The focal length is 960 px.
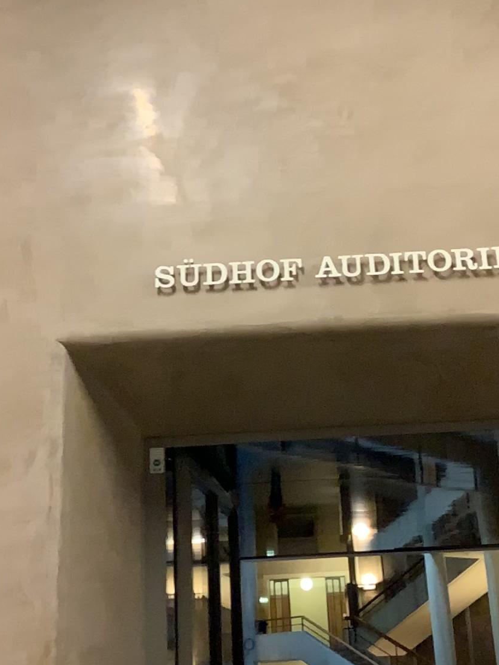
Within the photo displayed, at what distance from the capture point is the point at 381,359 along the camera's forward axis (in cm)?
309

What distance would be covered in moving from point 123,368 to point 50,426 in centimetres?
32

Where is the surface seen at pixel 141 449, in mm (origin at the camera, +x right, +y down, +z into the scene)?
(-377, 408, 3371)

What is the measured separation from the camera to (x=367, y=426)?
339 cm

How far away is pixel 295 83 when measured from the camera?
10.6ft

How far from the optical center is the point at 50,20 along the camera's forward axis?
335 centimetres

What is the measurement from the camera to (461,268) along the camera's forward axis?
9.75ft

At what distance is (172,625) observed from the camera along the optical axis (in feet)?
11.6

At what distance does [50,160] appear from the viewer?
3172 millimetres

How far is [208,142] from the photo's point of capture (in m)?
3.17

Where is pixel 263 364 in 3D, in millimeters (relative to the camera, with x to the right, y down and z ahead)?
(45, 100, 3089)

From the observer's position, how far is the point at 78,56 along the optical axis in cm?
330

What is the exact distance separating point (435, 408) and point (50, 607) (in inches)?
56.1

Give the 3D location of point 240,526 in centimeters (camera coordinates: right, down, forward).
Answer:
(-4, 97, 484)

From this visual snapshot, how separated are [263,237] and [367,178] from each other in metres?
0.39
